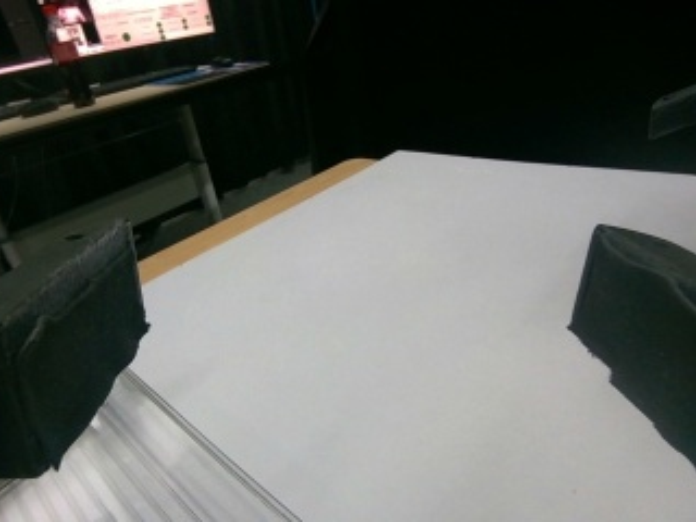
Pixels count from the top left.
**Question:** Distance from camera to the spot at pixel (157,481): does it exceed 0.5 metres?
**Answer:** nope

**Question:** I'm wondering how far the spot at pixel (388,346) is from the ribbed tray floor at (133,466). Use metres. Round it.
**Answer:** Roughly 0.18 metres.

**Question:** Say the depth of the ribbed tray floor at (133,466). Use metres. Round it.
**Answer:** 0.27 metres.

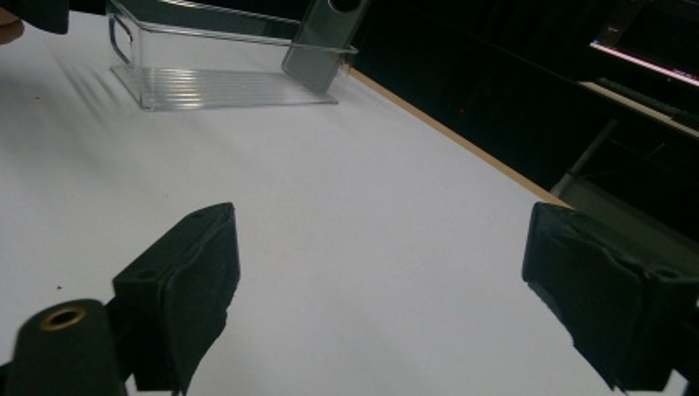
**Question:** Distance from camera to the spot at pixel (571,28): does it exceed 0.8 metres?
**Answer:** yep

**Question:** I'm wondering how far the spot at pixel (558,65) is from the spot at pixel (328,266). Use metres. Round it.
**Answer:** Roughly 2.05 metres.

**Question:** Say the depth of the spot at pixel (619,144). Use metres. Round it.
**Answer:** 1.48 metres.

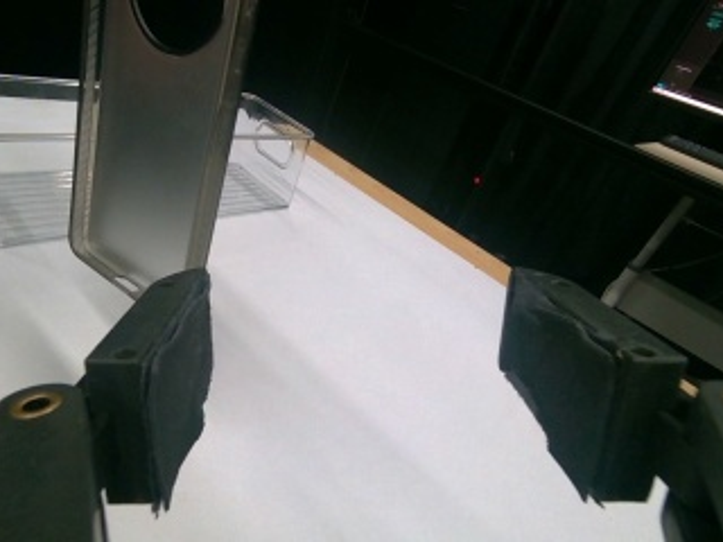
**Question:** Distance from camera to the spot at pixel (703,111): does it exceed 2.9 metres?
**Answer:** nope

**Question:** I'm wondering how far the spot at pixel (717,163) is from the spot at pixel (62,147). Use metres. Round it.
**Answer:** Roughly 1.46 metres.

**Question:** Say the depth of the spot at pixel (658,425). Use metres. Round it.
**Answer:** 0.07 metres.

